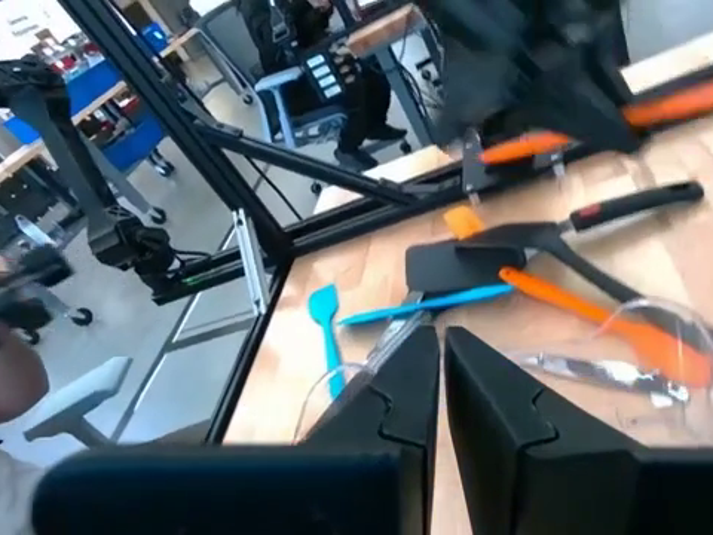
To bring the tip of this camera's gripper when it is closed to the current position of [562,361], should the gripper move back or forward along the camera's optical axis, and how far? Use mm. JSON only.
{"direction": "forward", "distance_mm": 272}

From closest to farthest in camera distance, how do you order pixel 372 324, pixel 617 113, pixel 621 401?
1. pixel 617 113
2. pixel 621 401
3. pixel 372 324

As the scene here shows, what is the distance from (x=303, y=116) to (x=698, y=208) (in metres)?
2.053

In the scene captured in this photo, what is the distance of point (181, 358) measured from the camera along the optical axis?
2.424 m

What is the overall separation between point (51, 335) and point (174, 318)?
1.391 m

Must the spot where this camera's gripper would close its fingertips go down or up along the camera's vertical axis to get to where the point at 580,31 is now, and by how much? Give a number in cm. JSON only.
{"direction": "up", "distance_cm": 14.5}

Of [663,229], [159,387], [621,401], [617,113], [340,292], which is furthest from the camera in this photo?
[159,387]

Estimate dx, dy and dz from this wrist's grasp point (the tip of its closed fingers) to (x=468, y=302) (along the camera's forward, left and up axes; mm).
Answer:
(371, -94, -17)

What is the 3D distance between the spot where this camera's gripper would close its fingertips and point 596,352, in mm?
317

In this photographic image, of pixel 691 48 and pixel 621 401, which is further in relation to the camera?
pixel 691 48

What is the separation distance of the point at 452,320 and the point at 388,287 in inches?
4.53

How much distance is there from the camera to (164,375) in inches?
94.97

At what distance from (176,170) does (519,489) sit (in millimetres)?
5547

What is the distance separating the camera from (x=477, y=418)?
0.079 m

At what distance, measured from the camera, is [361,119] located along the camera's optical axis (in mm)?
2239

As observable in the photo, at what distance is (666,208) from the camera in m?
0.432

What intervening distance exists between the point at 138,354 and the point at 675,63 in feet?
9.028

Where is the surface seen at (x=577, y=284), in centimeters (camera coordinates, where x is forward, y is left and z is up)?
(42.3, -20.1, -1.6)

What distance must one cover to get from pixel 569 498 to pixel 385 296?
0.517 metres

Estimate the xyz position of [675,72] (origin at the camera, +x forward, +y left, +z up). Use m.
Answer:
(0.577, -0.408, 0.250)

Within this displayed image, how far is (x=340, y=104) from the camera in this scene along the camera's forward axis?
6.881ft

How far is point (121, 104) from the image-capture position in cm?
467.4

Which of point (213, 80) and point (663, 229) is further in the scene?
point (213, 80)

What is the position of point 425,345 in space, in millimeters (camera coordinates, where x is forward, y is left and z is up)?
(92, -13, -15)

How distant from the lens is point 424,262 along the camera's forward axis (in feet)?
1.658

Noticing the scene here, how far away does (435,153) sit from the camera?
0.745 m

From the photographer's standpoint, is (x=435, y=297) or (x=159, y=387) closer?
(x=435, y=297)
